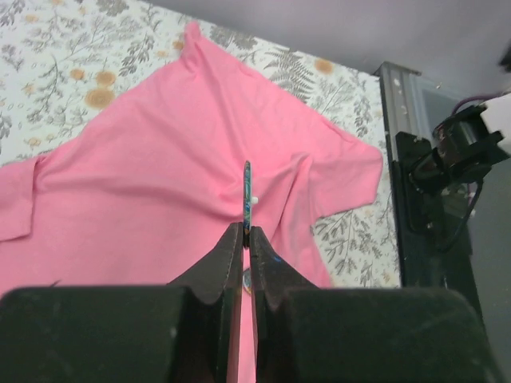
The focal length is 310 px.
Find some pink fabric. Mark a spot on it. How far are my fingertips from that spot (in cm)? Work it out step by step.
Where the fingertips would meet: at (246, 232), depth ≈ 14.9 cm
Pink fabric: at (126, 203), depth ≈ 38.3 cm
Ahead = object depth − fingertip depth = 38.3 − 14.9 = 23.4 cm
Right of the fingertips ≈ -14.9 cm
Down from the fingertips ≈ -0.6 cm
Straight-line distance = √(ahead² + right² + down²) = √(23.4² + (-14.9)² + (-0.6)²) = 27.7 cm
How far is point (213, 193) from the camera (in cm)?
41.9
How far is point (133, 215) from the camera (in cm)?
38.0
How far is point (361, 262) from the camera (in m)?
0.433
